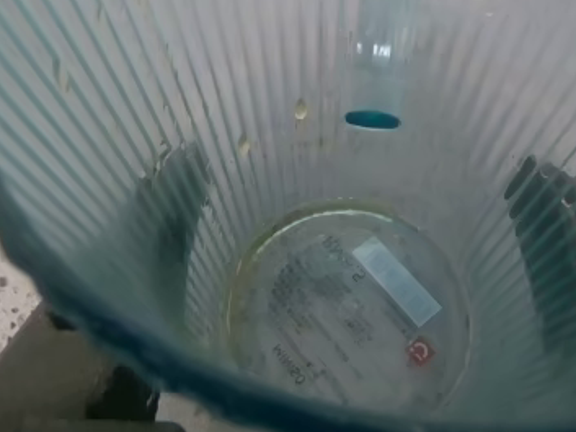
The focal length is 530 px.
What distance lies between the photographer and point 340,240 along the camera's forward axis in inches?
5.84

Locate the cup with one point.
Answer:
(346, 77)

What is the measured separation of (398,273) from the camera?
14.4 cm

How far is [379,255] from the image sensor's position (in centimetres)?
14.6

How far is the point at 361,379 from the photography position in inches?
5.23

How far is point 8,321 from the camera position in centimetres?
14.3

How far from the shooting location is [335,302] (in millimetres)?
142

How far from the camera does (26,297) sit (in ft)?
0.480

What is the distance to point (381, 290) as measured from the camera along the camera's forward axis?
14.2 centimetres
